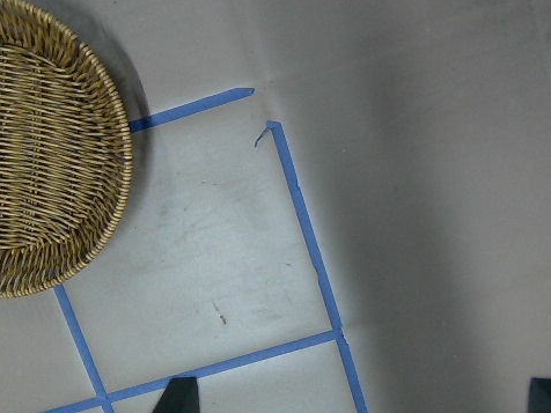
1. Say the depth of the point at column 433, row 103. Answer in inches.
17.9 in from the camera.
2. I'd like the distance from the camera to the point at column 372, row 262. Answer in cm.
The point at column 372, row 262 sits about 48.2 cm away.
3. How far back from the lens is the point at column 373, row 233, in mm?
Roughly 477 mm.
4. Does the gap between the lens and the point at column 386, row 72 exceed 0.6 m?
Nope
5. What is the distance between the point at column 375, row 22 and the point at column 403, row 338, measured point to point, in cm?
It's about 28.4 cm.
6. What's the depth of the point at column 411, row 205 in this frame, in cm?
The depth is 47.1 cm.
